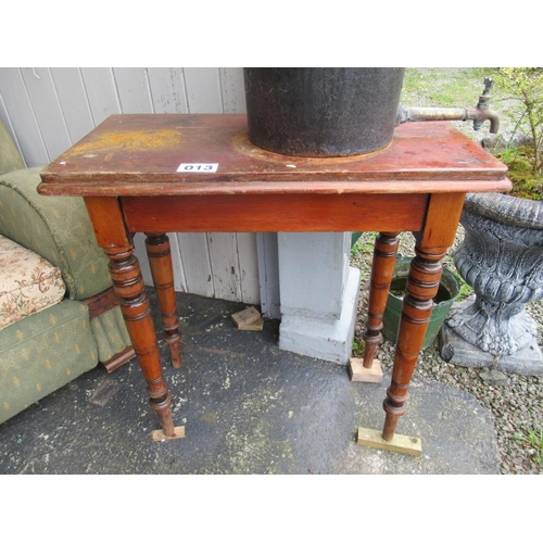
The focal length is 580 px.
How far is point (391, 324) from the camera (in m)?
1.675
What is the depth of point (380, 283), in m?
1.424
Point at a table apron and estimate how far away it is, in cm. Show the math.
Position in the image: (276, 213)
Edge pixels: (124, 213), (424, 213)
Apparent size = 424 - 124 = 300 px
Real size ~ 53.5 cm
Depth = focal length * real size / apparent size = 580 * 53.5 / 300 = 103.4 cm
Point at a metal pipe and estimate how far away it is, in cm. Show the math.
Position in the image: (455, 112)
Edge pixels: (398, 115), (494, 111)
Apparent size = sqrt((494 - 398)**2 + (115 - 111)**2) = 96 px
Real size ~ 18.8 cm
Depth = focal length * real size / apparent size = 580 * 18.8 / 96 = 113.6 cm
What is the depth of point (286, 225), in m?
1.047
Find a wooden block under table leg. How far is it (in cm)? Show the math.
Position in the image: (391, 444)
Edge pixels: (358, 436), (421, 449)
Apparent size = sqrt((421 - 358)**2 + (449 - 436)**2) = 64 px
Real size ~ 15.1 cm
Depth = focal length * real size / apparent size = 580 * 15.1 / 64 = 136.8 cm
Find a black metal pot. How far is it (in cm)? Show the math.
Position in the image: (321, 110)
Edge pixels: (247, 111), (396, 108)
Apparent size = sqrt((396 - 247)**2 + (111 - 108)**2) = 149 px
Real size ~ 26.4 cm
Depth = focal length * real size / apparent size = 580 * 26.4 / 149 = 102.8 cm
